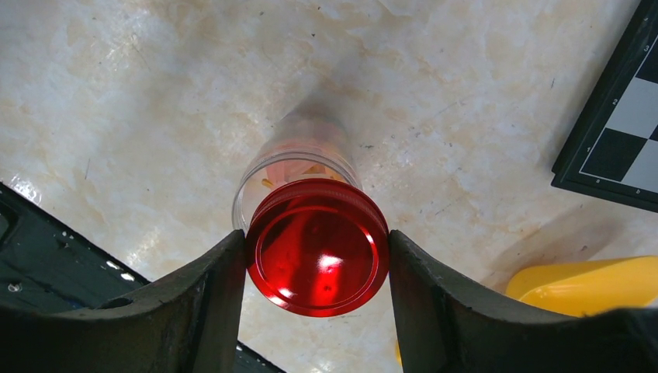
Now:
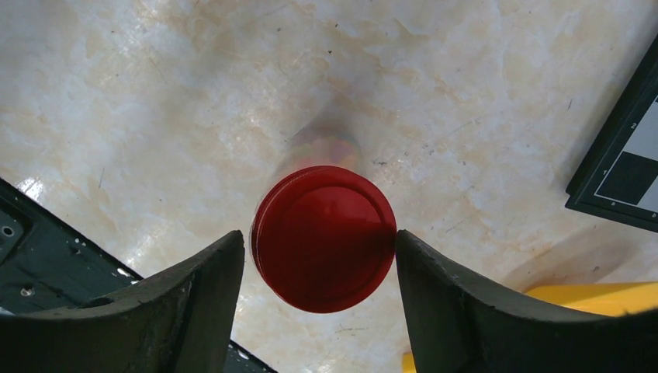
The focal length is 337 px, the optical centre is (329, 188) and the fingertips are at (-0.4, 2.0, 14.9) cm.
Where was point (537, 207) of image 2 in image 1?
[524, 187]
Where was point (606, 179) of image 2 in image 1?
[590, 156]
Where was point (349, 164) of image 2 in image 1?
[336, 146]
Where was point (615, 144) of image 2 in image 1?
[597, 121]
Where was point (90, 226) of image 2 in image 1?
[77, 218]
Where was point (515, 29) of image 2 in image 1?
[496, 8]
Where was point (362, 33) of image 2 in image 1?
[345, 15]
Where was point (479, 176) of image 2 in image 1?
[466, 157]
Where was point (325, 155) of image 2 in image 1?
[310, 135]
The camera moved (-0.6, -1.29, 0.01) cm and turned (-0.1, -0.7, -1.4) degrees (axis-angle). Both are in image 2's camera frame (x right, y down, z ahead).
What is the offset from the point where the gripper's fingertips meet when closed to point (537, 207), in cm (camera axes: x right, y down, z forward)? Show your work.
Same point in image 1: (524, 187)
Lens distortion: small
With the camera's turn undone = (524, 187) rotated by (0.1, 0.7, 1.4) degrees = (530, 191)
Shift in y = 191 - 207 = -16 px
Pixels from centre = 191 - 188 = 3 px
Depth = (focal length * move down - pixels from centre * move ahead) / shift = (337 * (-1.29) - 3 * 0.01) / (-16) = (-434.73 - 0.03) / (-16) = -434.76 / (-16) = 27.2 cm
Right of the camera: about 17.0 cm
Down from the camera: about 1.5 cm
Offset = (right, down, depth) - fingertips = (17.0, 1.5, 27.2) - (-0.4, 2.0, 14.9) = (17.4, -0.5, 12.3) cm
Would closing now pinch that exact spot? no
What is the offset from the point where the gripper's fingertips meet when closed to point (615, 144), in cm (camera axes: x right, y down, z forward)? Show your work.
Same point in image 1: (597, 121)
Lens distortion: small
With the camera's turn undone = (597, 121) rotated by (0.1, 0.7, 1.4) degrees = (605, 126)
Shift in y = 126 - 144 = -18 px
Pixels from centre = 126 - 188 = -62 px
Depth = (focal length * move down - pixels from centre * move ahead) / shift = (337 * (-1.29) - (-62) * 0.01) / (-18) = (-434.73 - (-0.62)) / (-18) = -434.11 / (-18) = 24.1 cm
Right of the camera: about 20.8 cm
Down from the camera: about -3.2 cm
Offset = (right, down, depth) - fingertips = (20.8, -3.2, 24.1) - (-0.4, 2.0, 14.9) = (21.2, -5.2, 9.2) cm
Would closing now pinch that exact spot? no
